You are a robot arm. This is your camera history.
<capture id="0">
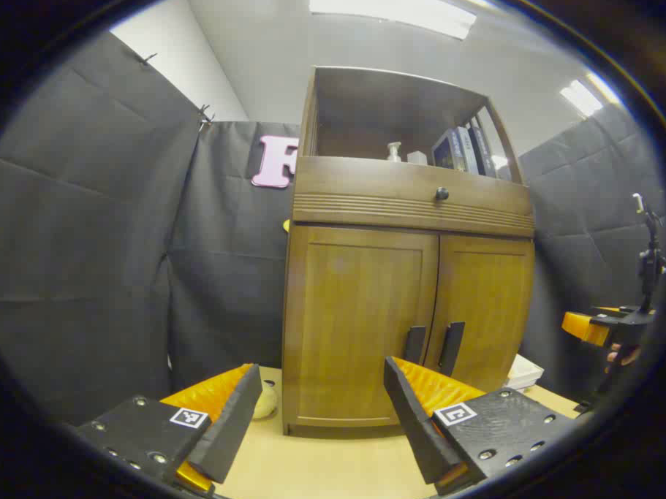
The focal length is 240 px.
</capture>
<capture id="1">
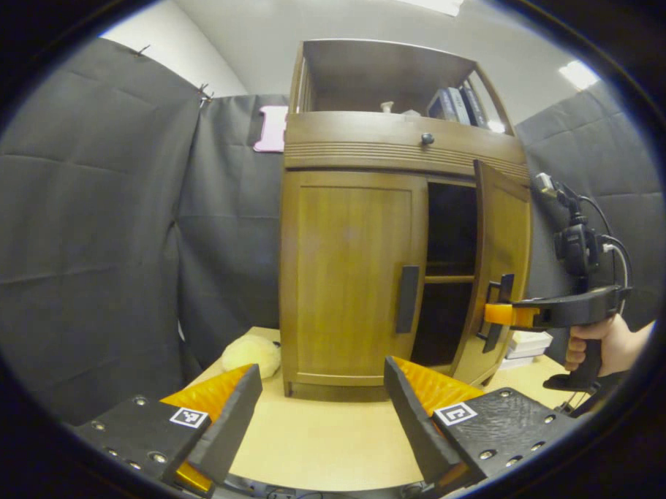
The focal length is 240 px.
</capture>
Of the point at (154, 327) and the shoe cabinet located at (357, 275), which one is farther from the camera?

point at (154, 327)

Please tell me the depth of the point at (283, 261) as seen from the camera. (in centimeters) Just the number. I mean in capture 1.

42.8

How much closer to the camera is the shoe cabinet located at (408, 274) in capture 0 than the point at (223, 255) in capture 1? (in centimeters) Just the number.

53.9

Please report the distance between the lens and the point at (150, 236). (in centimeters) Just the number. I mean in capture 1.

69.8

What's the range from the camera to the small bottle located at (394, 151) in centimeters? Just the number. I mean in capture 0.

65.4

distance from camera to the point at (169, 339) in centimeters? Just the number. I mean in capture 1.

72.9

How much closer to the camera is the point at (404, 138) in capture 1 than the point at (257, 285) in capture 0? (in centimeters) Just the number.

53.6

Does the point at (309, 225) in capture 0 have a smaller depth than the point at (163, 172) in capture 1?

Yes

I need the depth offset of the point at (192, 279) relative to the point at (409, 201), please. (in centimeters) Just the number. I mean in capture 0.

43.6

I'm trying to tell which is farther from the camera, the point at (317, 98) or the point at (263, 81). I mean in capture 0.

point at (263, 81)

